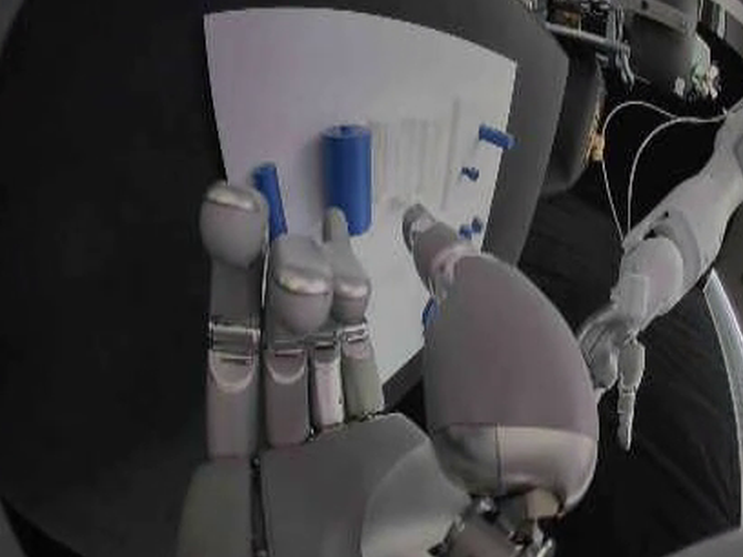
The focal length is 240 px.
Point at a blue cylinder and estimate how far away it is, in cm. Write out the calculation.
Pixel: (346, 175)
Edges: (323, 180), (372, 180)
Apparent size = 372 - 323 = 49 px
Real size ~ 3.3 cm
Distance = focal length * real size / apparent size = 240 * 3.3 / 49 = 16.2 cm
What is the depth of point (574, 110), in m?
0.94
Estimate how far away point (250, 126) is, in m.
0.12
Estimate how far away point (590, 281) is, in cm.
131.7
